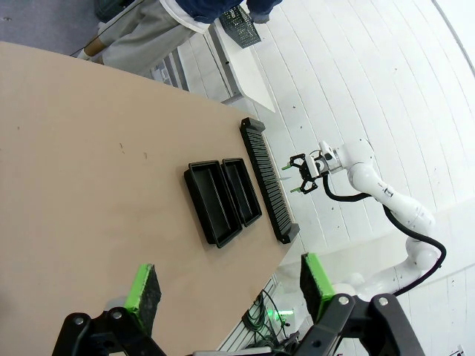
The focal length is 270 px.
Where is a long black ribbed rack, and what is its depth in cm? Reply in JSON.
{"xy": [286, 230], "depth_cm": 99.3}
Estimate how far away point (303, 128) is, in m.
2.044
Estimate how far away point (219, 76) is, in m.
2.419
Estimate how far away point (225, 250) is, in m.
0.619
